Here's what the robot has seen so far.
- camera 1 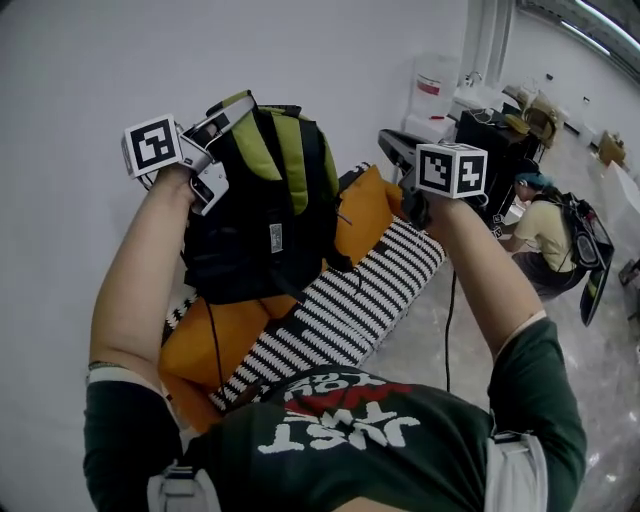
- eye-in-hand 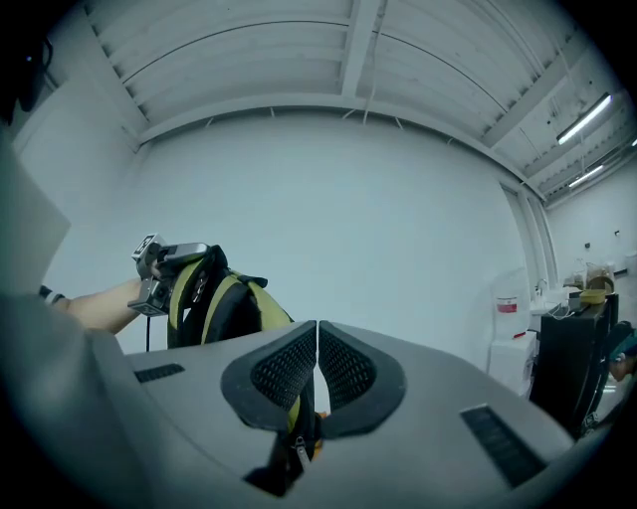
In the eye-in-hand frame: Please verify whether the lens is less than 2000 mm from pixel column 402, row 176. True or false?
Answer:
true
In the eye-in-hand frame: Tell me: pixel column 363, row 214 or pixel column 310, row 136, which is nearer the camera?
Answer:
pixel column 363, row 214
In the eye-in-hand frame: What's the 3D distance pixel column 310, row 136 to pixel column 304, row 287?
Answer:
967 mm
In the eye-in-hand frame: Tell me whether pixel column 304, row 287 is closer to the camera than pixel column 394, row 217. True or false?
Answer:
true
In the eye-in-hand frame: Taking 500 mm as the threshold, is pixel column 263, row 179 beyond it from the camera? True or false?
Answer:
true
